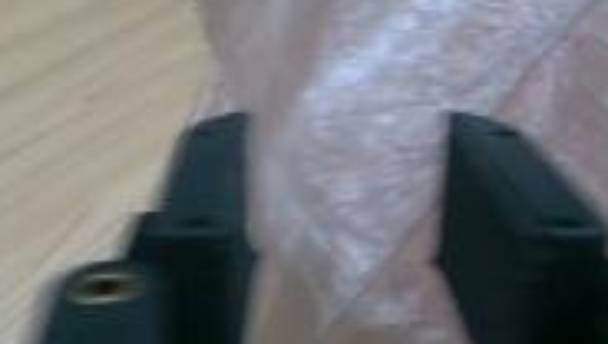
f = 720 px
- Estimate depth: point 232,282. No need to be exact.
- 8 centimeters
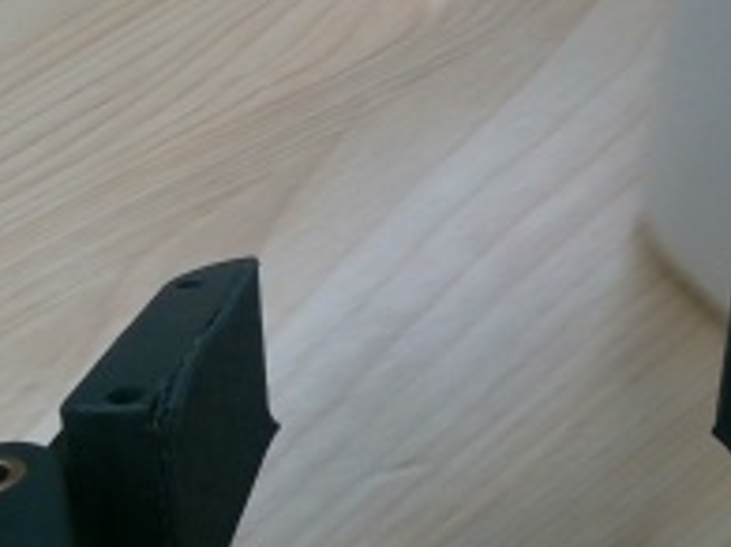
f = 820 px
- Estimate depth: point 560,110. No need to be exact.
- 18 centimeters
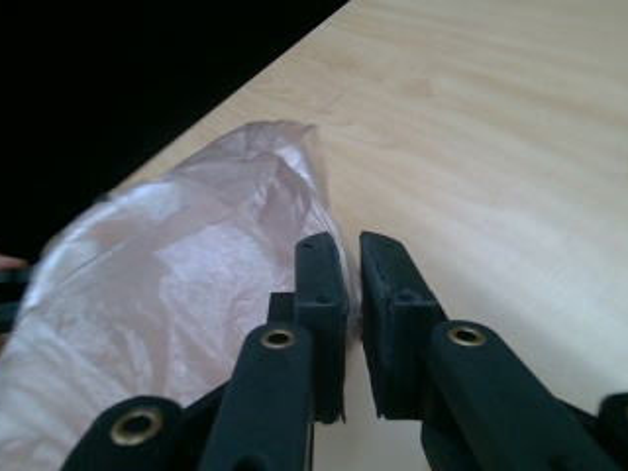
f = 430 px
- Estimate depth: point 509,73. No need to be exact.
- 36 centimeters
